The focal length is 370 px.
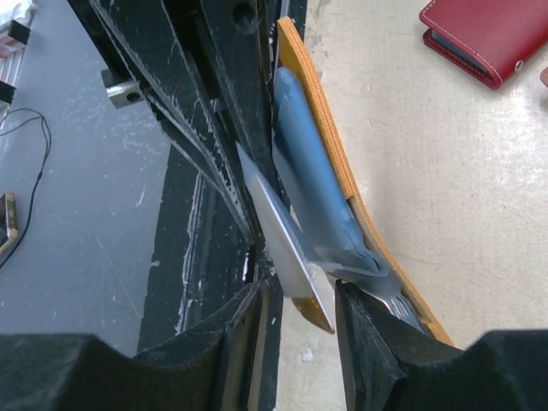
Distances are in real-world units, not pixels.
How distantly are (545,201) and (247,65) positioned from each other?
0.187m

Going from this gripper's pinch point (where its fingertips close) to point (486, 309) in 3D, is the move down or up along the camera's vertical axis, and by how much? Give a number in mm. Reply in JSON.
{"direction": "down", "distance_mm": 23}

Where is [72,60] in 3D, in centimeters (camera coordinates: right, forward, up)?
(-28.9, 56.0, 20.9)

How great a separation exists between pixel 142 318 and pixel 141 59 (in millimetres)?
288

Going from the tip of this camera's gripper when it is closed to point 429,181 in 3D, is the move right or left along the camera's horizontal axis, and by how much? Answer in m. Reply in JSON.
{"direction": "right", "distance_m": 0.094}

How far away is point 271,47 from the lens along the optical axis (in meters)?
0.146

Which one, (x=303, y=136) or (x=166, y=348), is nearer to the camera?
(x=166, y=348)

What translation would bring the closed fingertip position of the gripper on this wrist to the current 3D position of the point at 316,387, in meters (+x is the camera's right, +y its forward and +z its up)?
(0.019, 0.108, -0.089)

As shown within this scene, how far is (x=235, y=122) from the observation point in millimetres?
134

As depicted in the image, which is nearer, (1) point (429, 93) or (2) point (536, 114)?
(2) point (536, 114)

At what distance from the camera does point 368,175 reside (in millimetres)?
268

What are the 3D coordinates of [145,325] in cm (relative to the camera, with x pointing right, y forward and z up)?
(-11.6, 34.9, -11.0)

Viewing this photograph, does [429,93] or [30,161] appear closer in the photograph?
[429,93]

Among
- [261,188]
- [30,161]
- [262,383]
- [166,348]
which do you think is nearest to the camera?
[166,348]

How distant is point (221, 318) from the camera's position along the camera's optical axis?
0.336 ft

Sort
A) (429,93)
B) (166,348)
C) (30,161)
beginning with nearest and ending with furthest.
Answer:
(166,348)
(429,93)
(30,161)

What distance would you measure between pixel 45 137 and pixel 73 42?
0.150m

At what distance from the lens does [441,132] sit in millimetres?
244

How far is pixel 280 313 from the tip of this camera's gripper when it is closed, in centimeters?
14.6

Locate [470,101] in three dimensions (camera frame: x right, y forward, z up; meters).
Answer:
(0.132, 0.238, 0.070)

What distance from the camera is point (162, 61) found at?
0.406ft

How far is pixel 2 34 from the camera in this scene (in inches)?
26.06

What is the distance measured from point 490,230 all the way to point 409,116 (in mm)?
98

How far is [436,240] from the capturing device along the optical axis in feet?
0.757

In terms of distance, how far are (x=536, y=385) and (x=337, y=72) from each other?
0.994ft

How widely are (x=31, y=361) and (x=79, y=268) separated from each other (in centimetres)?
44.1

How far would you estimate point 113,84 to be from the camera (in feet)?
0.571
